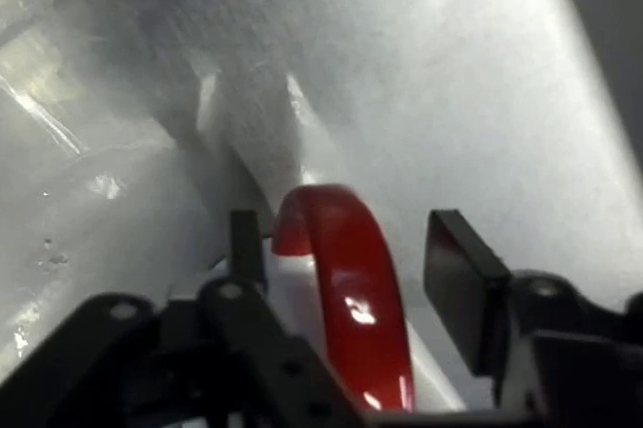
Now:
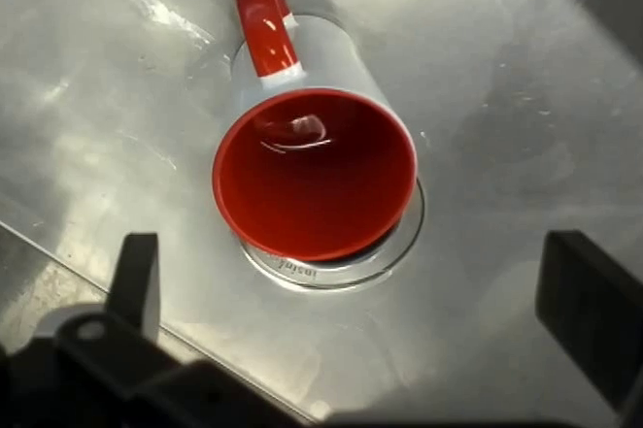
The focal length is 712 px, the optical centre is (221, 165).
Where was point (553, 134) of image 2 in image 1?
out of view
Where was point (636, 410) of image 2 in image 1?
on the gripper
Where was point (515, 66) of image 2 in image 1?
hidden
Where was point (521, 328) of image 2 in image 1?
out of view
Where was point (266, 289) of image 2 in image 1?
out of view
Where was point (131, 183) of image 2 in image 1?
out of view
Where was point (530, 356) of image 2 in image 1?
out of view
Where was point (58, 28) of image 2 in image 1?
out of view
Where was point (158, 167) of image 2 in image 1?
hidden
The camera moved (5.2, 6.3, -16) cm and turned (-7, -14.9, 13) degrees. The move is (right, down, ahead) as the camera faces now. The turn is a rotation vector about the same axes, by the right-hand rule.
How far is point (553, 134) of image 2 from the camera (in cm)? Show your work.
Same point in image 1: out of view, so can't triangulate
Estimated depth ≈ 40.7 cm
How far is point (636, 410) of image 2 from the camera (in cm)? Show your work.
Same point in image 1: it moves with the camera, so can't triangulate
Estimated depth ≈ 8.8 cm
